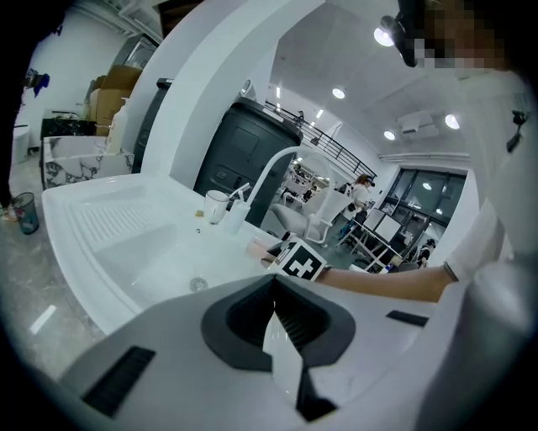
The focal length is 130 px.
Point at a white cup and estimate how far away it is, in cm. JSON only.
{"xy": [215, 205], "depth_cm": 37.0}
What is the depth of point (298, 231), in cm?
103.5
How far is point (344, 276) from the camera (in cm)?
20.7
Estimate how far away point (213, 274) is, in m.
0.405
